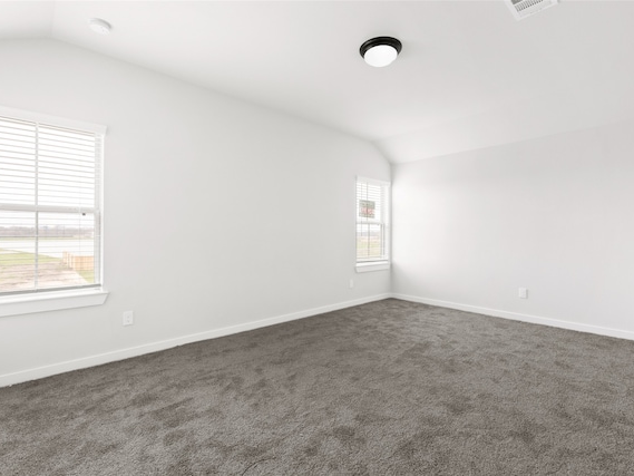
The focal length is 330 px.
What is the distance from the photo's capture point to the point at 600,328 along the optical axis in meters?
3.67

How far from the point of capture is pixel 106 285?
2.94 m

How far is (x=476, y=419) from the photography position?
6.58 feet

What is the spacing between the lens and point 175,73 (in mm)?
3210

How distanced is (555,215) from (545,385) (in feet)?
7.78

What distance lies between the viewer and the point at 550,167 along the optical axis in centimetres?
402

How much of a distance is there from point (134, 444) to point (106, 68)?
2914 millimetres

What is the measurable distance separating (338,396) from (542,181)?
12.0 feet

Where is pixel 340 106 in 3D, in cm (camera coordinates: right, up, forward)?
(28, 156, 396)

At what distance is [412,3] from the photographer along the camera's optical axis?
2168 mm

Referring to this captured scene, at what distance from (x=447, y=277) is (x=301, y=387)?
10.9 feet

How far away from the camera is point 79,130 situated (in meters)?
2.83

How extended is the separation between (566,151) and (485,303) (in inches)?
85.1

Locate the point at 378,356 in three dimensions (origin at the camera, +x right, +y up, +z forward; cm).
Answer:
(57, -108, 306)

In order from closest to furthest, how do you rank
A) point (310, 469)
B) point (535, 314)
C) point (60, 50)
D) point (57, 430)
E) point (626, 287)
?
point (310, 469) < point (57, 430) < point (60, 50) < point (626, 287) < point (535, 314)

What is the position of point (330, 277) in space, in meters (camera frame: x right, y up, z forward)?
(0.20, -0.56, 4.78)

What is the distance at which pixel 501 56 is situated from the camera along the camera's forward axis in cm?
272

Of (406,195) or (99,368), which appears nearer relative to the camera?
(99,368)

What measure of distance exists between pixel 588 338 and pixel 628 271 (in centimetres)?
84

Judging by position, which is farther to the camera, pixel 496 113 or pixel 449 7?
pixel 496 113

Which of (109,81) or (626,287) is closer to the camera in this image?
(109,81)

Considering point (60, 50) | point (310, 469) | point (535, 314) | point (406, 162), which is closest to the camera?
point (310, 469)

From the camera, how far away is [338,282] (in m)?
4.88
